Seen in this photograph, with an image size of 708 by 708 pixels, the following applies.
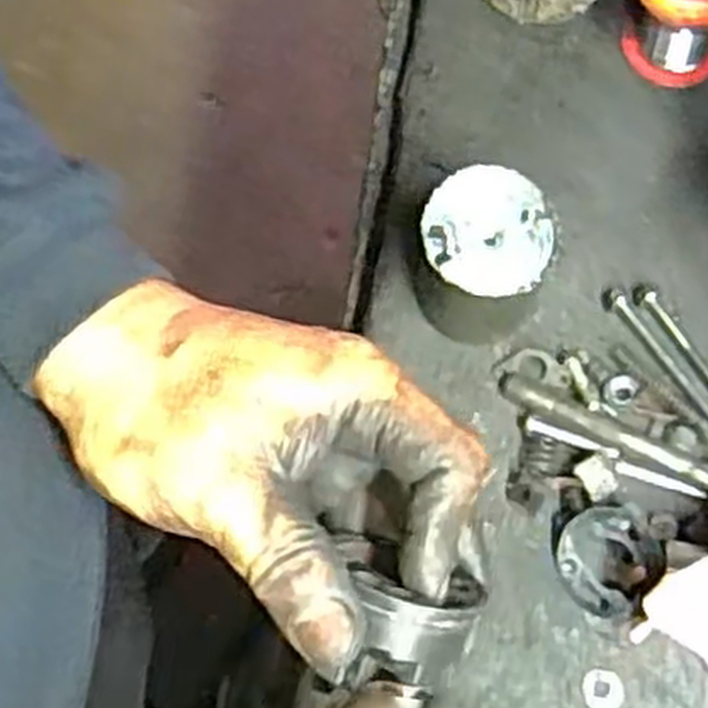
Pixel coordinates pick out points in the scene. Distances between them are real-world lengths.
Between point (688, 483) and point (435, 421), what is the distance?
0.193 m

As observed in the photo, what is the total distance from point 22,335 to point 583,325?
0.258 meters

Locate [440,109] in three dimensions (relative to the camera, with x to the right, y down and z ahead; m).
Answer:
(0.044, -0.124, 0.541)

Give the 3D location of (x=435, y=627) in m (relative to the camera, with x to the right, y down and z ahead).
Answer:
(0.024, 0.077, 0.308)

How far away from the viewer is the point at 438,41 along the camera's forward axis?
21.73 inches

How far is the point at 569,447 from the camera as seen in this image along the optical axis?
479 millimetres

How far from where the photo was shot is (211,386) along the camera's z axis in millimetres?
315

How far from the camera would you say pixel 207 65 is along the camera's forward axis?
140.7 centimetres

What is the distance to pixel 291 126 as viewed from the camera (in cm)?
134.4

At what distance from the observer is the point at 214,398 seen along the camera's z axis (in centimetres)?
31.3

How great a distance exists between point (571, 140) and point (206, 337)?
27.6cm

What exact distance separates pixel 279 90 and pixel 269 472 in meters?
1.120

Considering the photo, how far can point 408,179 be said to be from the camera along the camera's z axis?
0.528 meters

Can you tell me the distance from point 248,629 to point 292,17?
1.001 m

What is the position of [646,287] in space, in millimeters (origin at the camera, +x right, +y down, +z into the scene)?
(138, -31, 497)

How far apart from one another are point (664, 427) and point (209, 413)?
24.1 cm

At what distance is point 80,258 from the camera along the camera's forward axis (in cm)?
33.8

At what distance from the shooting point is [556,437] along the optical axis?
48.0 centimetres
